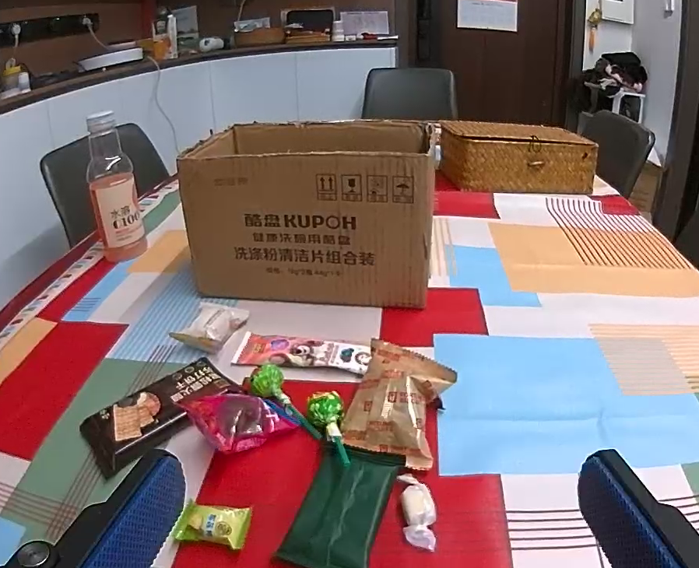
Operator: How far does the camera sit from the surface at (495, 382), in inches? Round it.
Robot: 14 in, roughly.
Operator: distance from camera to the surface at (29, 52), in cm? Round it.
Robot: About 137 cm.
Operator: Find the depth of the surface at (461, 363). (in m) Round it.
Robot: That's 0.38 m.
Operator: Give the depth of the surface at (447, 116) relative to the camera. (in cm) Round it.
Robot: Its depth is about 184 cm.
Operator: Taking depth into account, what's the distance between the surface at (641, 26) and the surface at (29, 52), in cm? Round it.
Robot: I'd say 276 cm.
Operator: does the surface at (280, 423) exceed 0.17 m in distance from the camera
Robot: yep
